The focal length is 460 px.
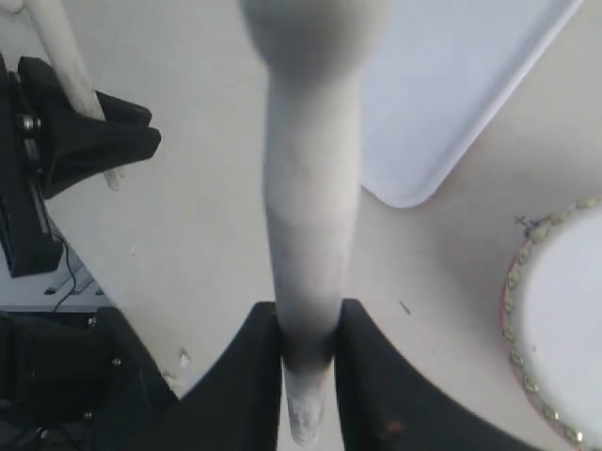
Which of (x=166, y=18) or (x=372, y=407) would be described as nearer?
(x=372, y=407)

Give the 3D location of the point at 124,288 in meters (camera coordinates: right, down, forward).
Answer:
(-0.219, 0.102, 0.585)

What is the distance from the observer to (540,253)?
222 mm

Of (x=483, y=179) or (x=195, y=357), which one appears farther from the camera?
(x=195, y=357)

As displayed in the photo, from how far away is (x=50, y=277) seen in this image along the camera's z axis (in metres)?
1.46

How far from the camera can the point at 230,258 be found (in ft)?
1.61

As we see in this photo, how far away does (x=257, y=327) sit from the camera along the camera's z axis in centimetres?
10.1

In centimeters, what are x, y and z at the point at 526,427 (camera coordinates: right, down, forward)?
(14.6, 14.2, 30.2)

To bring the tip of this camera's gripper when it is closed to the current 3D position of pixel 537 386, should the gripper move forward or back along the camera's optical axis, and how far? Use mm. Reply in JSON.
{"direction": "forward", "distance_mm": 89}

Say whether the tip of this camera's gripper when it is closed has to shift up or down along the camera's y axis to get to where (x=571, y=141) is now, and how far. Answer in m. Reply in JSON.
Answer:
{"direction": "up", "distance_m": 0.080}

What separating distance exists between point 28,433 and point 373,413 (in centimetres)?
56.5

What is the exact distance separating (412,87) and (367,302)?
188mm

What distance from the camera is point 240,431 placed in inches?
2.57

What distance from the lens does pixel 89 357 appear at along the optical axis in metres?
0.51

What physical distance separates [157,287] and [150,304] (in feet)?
0.07

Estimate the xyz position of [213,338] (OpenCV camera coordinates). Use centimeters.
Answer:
(-8.8, 13.5, 47.8)

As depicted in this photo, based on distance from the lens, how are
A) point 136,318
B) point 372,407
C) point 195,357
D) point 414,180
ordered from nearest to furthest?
point 372,407 < point 414,180 < point 195,357 < point 136,318

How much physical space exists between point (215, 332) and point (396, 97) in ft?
0.96

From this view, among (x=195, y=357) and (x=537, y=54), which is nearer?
(x=537, y=54)

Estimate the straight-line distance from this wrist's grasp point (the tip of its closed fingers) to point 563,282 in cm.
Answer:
15.1

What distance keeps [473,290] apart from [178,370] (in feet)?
1.06

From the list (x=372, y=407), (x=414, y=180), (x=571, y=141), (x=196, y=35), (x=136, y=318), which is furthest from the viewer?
(x=196, y=35)

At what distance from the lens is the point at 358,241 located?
404 mm

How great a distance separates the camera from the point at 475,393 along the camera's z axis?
0.32 m

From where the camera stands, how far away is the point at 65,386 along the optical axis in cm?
48.8

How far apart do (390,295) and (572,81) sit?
20.5cm

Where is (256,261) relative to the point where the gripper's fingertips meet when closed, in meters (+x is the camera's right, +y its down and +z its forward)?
(-0.045, 0.021, 0.348)
